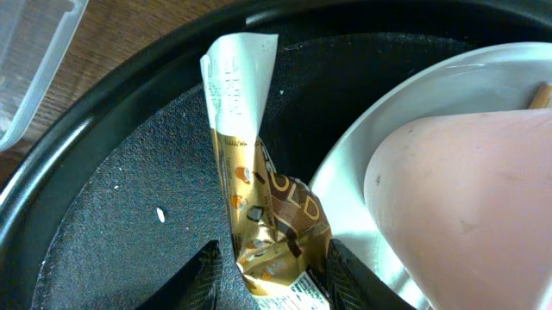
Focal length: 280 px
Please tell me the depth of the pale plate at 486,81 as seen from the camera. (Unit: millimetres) 120 mm
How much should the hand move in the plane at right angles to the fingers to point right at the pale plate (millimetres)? 91 mm to the right; 48 mm up
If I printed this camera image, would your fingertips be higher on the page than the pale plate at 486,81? no
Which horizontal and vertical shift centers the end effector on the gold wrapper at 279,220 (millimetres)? 2 mm to the right; 19 mm up
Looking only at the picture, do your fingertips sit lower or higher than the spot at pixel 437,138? lower
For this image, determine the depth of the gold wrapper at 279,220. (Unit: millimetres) 82 mm
